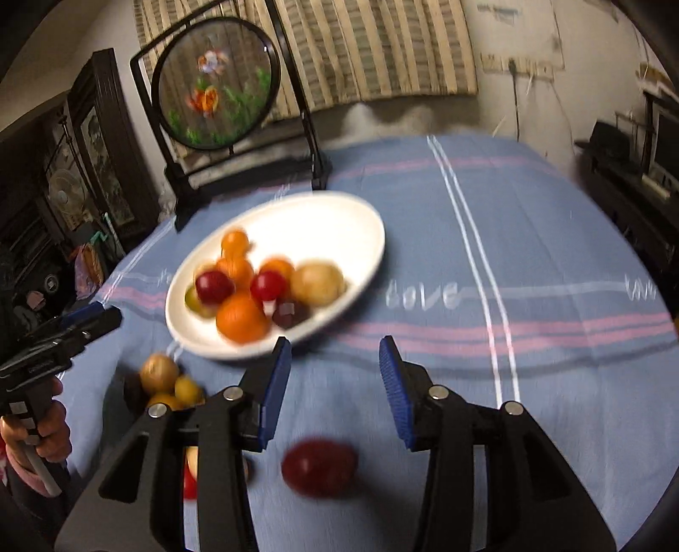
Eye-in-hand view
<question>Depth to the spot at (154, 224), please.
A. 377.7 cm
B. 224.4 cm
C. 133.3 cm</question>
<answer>C.</answer>
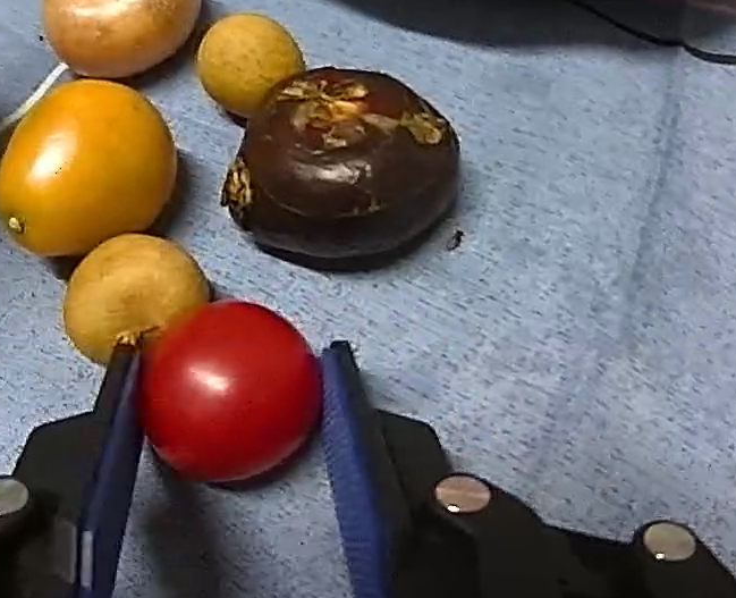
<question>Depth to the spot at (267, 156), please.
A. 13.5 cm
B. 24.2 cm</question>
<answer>A.</answer>
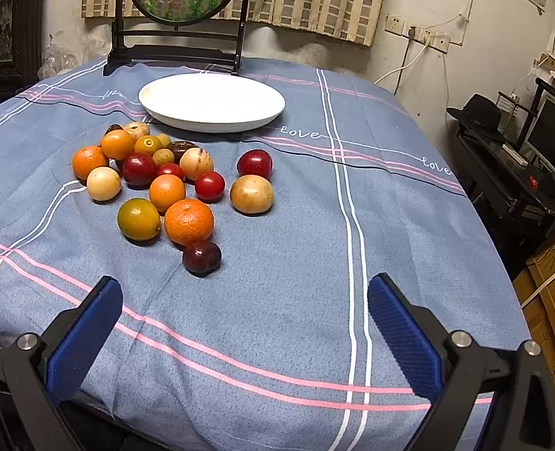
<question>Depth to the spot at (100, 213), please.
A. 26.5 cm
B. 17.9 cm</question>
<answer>A.</answer>
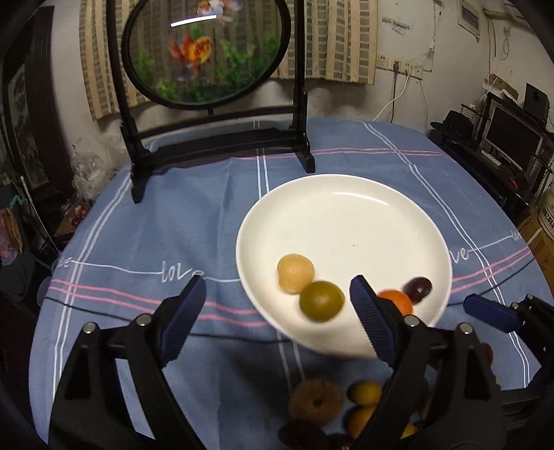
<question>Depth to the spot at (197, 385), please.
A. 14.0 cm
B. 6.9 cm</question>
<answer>A.</answer>
